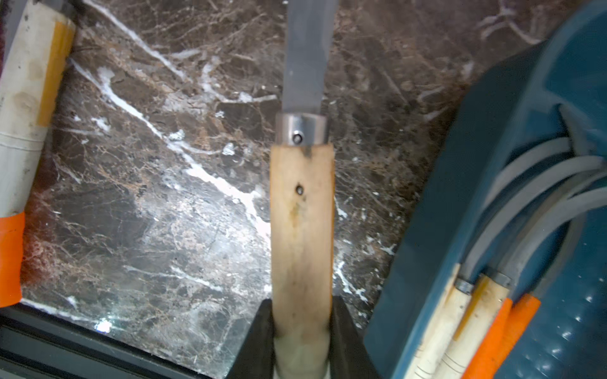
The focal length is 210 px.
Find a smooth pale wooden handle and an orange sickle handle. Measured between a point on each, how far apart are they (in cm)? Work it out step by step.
Smooth pale wooden handle: pixel (302, 167), depth ≈ 6.1 cm
Orange sickle handle: pixel (479, 363), depth ≈ 19.7 cm
Difference in the image plane ≈ 22.8 cm
Depth difference = 19.7 - 6.1 = 13.6 cm
Distance = sqrt(difference in the image plane^2 + depth difference^2) = sqrt(22.8^2 + 13.6^2) = 26.5 cm
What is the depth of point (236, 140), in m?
0.169
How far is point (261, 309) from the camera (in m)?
0.085
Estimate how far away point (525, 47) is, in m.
0.178
